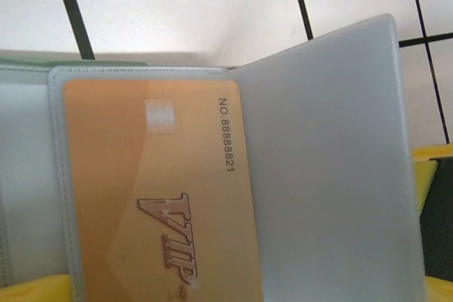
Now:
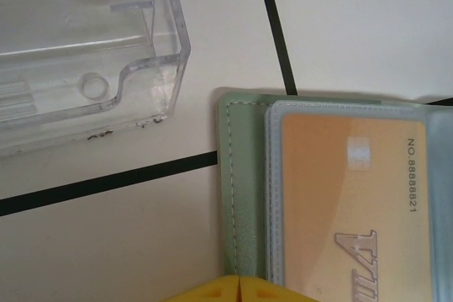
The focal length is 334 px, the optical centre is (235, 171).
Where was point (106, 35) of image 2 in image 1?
out of view
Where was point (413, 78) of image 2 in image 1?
[224, 43]
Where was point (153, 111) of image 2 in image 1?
out of view
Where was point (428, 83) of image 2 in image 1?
[242, 48]
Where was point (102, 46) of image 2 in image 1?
out of view
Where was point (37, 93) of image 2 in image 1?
out of view
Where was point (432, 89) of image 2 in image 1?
[246, 54]
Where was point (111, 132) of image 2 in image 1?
out of view
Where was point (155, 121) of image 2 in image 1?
out of view
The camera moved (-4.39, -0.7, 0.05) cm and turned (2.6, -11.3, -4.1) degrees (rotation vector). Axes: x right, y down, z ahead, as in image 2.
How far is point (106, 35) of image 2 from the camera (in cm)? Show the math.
Match in image 1: out of view, so can't triangulate
Depth by eye ≈ 9.1 cm
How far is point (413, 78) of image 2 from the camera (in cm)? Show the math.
Match in image 1: (224, 43)
Lens distortion: small
Corrected for the turn = (224, 43) rotated by (-2.6, 11.3, 4.1) degrees = (299, 60)
Disparity in x = 299 − 413 = -114 px
Pixels from centre = 299 − 235 = 64 px
Depth = (focal length × move right − pixels from centre × move ahead) / disparity = (334 × (-4.39) − 64 × 0.05) / (-114) = (-1466.26 − 3.2) / (-114) = -1469.46 / (-114) = 12.9 cm
